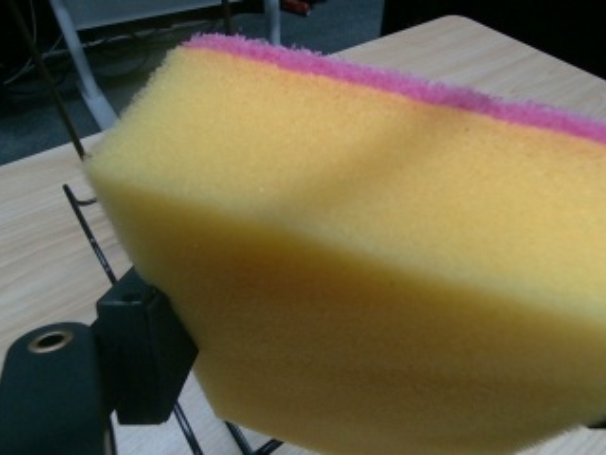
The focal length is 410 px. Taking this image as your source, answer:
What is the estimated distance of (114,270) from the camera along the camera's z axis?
0.908ft

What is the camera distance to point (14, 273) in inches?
10.70

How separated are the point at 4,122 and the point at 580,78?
163.8cm

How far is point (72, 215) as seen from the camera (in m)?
0.31

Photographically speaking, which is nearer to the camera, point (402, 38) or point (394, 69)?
point (394, 69)

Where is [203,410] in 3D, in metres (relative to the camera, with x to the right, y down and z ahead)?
(-0.053, 0.097, 0.220)

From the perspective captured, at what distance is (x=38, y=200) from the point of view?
12.43 inches

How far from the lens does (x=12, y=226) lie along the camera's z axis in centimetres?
29.8

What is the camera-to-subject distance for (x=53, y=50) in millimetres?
1589

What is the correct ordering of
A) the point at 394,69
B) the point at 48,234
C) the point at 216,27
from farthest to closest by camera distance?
the point at 216,27 > the point at 394,69 > the point at 48,234

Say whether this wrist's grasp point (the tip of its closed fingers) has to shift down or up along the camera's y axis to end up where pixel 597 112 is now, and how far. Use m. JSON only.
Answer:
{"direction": "up", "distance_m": 0.130}

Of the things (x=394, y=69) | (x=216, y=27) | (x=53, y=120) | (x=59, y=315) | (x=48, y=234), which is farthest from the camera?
(x=216, y=27)

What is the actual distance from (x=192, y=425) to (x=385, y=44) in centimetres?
46.7

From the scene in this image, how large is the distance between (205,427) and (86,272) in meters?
0.13

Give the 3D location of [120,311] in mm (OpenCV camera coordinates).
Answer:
(-30, 14, 67)

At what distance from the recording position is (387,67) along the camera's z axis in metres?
0.47

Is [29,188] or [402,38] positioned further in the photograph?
[402,38]

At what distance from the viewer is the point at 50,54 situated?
1.59 m

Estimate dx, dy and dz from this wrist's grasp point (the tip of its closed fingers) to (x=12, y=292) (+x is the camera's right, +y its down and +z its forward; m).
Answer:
(-0.196, 0.034, 0.150)

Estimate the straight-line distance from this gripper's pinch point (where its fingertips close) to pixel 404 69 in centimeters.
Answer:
41.5

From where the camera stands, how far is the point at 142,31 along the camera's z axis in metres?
1.85

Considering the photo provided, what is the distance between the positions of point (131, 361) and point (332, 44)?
206.6 cm

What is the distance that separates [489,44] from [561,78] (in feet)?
0.33

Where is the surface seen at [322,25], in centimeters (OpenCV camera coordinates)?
(10.1, -101.5, 205.9)

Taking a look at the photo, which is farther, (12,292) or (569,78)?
(569,78)

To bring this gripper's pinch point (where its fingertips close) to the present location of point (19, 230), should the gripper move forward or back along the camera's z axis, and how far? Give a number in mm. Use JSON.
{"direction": "forward", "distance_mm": 183}

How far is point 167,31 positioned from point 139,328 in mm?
2132
